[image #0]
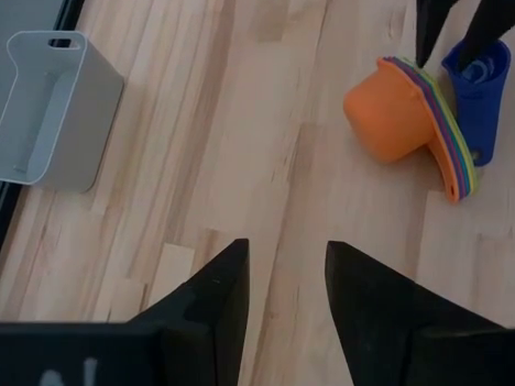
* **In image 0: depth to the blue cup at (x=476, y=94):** 13.3 inches
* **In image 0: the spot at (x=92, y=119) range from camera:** 17.6 inches
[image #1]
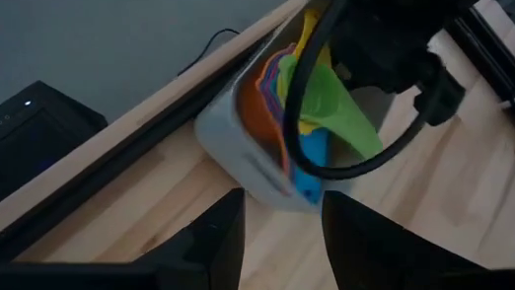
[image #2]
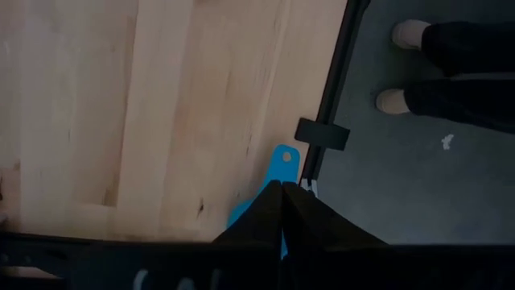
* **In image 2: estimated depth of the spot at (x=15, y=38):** 9.0 inches
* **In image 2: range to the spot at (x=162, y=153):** 10.8 inches
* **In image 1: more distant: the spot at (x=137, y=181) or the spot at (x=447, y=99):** the spot at (x=137, y=181)
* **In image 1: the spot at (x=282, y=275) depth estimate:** 12.7 inches
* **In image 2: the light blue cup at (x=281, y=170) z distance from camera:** 10.5 inches
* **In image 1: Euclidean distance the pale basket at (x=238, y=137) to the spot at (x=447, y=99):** 6.6 inches
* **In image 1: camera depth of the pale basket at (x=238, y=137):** 9.8 inches
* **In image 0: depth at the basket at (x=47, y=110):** 20.6 inches
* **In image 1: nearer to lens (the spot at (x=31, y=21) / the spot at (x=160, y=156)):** the spot at (x=160, y=156)
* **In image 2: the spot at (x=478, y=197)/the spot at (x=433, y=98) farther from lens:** the spot at (x=478, y=197)
